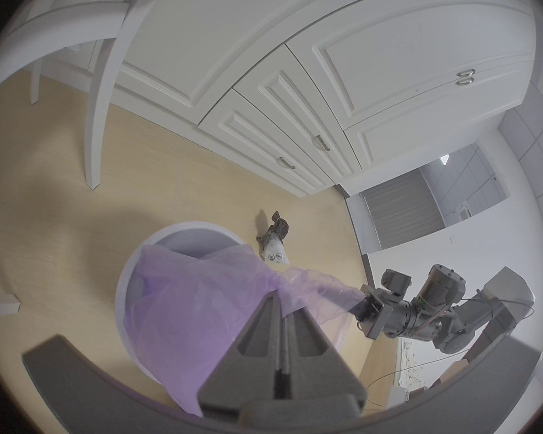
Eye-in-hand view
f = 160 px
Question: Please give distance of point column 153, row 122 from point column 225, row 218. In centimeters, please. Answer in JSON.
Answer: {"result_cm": 42}

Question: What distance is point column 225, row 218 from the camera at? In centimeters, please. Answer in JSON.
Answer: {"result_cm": 57}

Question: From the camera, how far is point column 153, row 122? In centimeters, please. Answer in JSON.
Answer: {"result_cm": 42}

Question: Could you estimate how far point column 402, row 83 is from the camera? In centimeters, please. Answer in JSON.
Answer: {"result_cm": 34}

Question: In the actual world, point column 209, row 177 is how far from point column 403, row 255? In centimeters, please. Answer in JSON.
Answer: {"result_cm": 241}

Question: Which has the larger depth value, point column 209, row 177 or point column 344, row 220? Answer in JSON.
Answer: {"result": "point column 344, row 220"}

